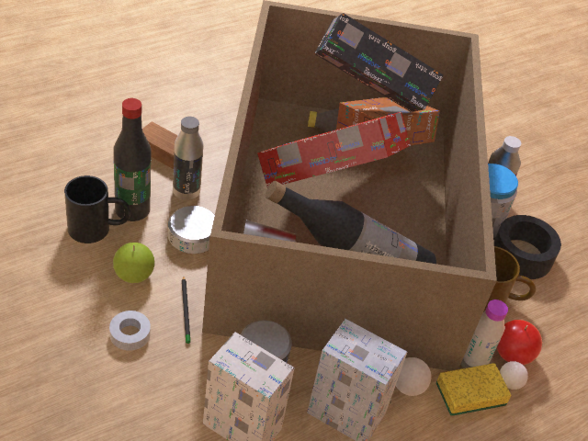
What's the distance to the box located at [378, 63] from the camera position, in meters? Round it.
1.5 m
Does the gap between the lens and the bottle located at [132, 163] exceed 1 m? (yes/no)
Yes
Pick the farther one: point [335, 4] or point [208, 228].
Point [335, 4]
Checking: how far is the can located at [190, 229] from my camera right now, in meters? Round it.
1.5 m
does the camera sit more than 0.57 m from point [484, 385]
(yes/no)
Yes
